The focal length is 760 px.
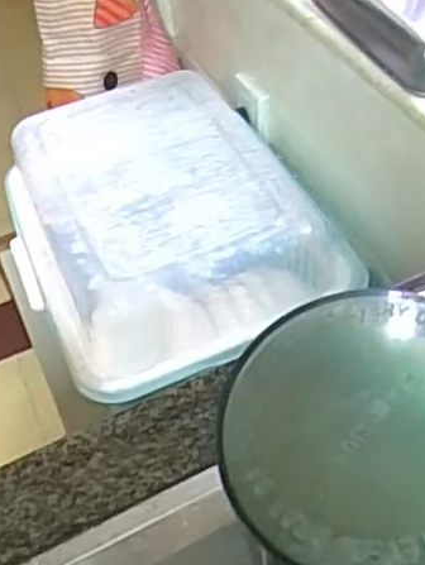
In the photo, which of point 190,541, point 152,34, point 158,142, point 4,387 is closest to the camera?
point 190,541

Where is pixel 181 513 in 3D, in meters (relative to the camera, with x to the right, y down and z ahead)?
(-0.020, 0.153, 0.528)

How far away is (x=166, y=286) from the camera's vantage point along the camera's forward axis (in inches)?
29.38

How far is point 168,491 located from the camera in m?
0.533

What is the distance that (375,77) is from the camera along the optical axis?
0.752m

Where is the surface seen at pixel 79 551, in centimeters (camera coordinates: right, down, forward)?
(-8.4, 17.0, 51.4)

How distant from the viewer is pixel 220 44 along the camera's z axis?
122.6 centimetres

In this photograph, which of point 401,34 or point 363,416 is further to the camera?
point 401,34

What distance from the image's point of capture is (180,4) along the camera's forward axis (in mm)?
1209

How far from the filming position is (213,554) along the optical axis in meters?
0.547

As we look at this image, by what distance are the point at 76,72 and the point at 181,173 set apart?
1.482 ft

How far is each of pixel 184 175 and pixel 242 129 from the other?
0.125m

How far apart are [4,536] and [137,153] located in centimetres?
48.2

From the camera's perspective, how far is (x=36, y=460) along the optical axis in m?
0.559

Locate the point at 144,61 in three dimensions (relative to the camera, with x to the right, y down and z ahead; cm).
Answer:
(-11.0, -35.8, 122.1)

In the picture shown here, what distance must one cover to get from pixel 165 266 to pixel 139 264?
0.083 feet

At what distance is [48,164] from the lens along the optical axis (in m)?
0.914

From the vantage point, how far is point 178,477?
1.767ft

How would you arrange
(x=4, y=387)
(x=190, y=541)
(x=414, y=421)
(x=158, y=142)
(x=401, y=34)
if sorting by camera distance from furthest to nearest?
1. (x=4, y=387)
2. (x=158, y=142)
3. (x=401, y=34)
4. (x=190, y=541)
5. (x=414, y=421)

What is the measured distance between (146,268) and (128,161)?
180 mm

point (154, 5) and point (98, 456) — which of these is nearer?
point (98, 456)

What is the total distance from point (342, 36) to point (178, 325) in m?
0.348
